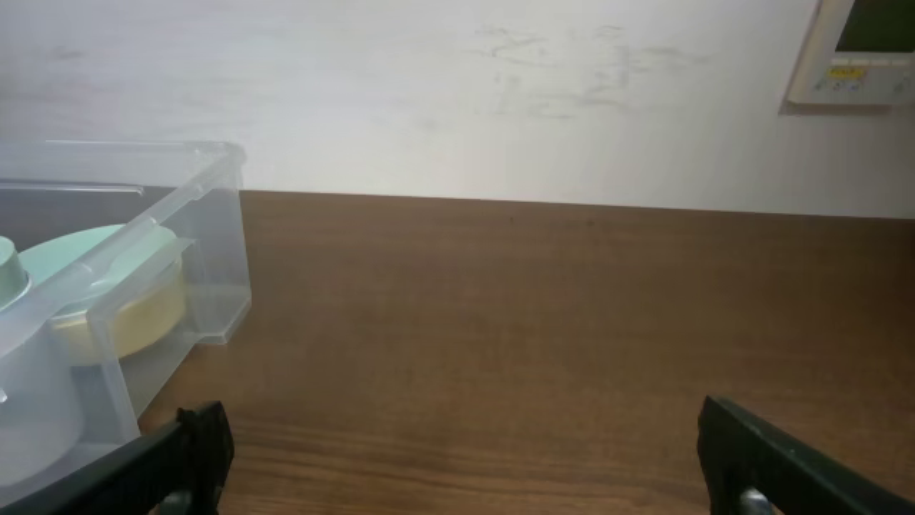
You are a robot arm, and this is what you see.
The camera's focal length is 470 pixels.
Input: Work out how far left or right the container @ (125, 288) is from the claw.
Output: Close to 173 mm to the left.
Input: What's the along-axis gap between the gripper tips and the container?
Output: 140 mm ahead.
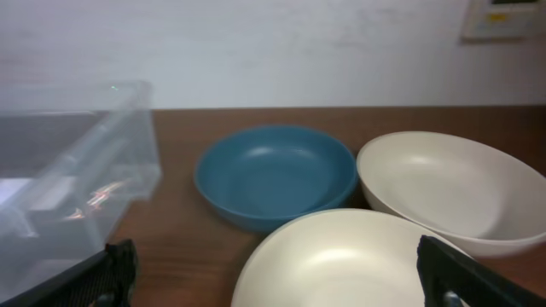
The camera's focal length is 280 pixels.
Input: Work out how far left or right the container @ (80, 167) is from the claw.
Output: Close to 173 mm to the left.
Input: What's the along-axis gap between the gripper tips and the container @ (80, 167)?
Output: 148 mm ahead.
